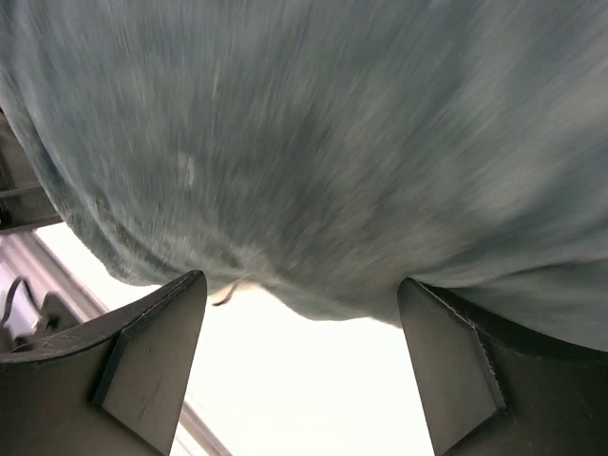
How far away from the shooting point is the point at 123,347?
0.083 metres

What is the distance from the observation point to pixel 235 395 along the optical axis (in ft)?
1.129

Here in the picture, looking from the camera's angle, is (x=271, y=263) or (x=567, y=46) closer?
(x=567, y=46)

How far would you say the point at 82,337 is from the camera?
0.267 ft

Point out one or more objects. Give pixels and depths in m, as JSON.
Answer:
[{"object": "pillowcase", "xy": [313, 142], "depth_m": 0.094}]

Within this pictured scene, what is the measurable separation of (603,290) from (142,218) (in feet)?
0.484

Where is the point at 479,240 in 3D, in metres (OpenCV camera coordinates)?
(0.045, 0.004, 0.094)

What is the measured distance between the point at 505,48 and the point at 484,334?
0.058 metres

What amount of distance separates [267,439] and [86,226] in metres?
0.252

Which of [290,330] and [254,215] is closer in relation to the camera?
[254,215]

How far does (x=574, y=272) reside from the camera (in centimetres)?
9.0

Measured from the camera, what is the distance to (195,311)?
136 mm

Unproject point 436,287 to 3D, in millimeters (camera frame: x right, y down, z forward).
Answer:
(41, 18, 114)

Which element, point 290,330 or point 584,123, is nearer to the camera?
point 584,123

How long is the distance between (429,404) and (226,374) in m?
0.278

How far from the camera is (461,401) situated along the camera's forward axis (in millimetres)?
87

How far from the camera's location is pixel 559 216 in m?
0.082

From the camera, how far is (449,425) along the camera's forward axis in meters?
0.094
